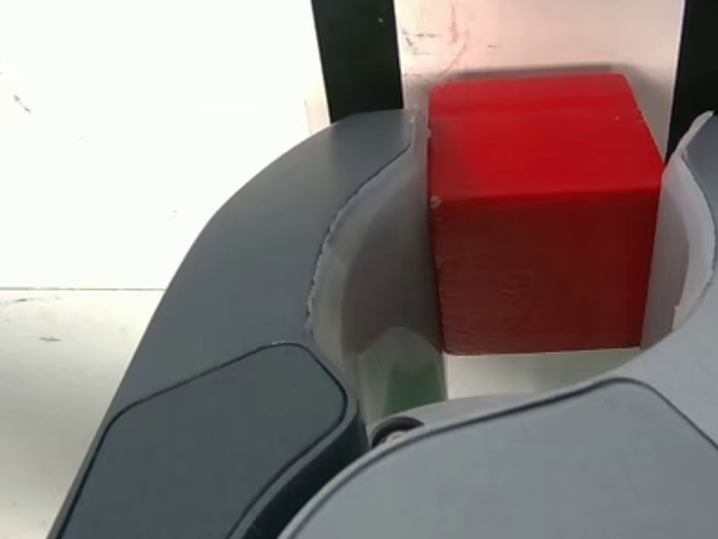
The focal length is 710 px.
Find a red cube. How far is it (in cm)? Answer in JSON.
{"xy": [544, 164], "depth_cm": 12.1}
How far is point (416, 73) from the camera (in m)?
0.16
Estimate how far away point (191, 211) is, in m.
0.19
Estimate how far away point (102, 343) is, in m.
0.22
